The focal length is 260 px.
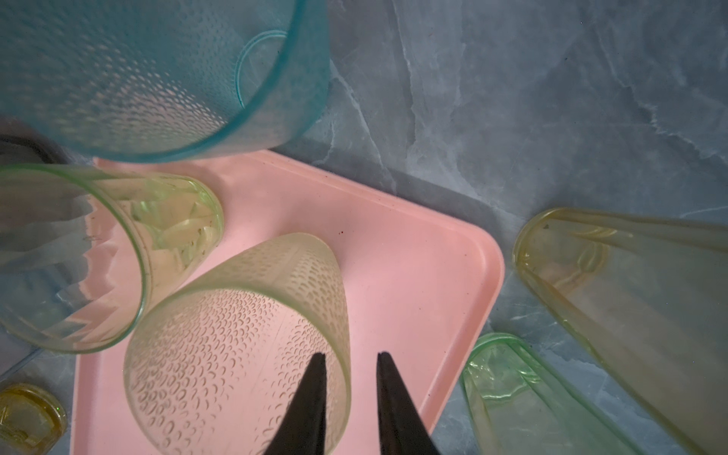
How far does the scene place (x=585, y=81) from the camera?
15.5 cm

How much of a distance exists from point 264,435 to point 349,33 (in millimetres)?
196

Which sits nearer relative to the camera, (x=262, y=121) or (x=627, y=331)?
(x=262, y=121)

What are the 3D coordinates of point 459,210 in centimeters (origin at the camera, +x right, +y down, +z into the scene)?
(7.0, -0.8, 17.4)

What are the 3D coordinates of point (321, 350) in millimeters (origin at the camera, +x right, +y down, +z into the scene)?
(-19, 64, 137)

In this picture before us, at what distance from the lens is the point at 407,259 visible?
178mm

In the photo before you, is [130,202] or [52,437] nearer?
[130,202]

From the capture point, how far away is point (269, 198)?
171 mm

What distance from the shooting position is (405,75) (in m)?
0.156

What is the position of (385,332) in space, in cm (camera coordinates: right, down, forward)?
(2.2, 7.7, 19.2)

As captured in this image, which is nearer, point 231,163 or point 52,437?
point 231,163

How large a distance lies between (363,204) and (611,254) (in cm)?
12.4

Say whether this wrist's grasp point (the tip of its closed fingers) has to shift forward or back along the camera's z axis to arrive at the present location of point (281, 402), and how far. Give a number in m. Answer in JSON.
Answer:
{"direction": "forward", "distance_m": 0.024}

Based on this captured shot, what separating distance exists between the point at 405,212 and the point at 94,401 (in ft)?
0.961

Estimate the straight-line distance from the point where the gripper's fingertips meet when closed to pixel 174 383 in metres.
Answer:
0.072

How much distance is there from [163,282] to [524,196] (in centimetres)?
20.9

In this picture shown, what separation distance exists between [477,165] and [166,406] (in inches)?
7.65

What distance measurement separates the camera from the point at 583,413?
0.126m

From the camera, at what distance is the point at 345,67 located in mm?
155

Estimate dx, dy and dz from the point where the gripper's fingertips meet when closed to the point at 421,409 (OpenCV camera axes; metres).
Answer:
(0.052, 0.090, 0.111)

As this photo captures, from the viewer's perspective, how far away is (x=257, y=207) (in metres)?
0.172

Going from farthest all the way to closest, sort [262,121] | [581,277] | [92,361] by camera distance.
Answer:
[92,361] → [581,277] → [262,121]

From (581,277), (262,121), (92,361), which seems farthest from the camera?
(92,361)

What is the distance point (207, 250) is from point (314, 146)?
0.089m

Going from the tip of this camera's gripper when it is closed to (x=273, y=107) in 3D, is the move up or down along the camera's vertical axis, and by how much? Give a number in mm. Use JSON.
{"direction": "up", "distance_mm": 76}

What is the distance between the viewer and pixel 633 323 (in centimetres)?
9.6

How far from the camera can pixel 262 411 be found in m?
0.115
